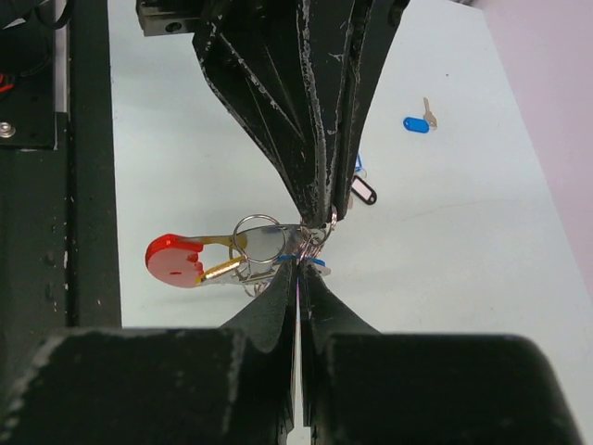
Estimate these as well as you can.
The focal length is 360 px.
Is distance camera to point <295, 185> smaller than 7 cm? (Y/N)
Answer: N
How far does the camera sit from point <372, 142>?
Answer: 50.9 cm from the camera.
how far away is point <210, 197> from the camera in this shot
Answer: That's 39.4 cm.
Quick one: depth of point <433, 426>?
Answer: 2.9 cm from the camera.
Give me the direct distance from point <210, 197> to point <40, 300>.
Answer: Estimated: 17.9 cm.
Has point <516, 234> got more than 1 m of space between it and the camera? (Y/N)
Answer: N
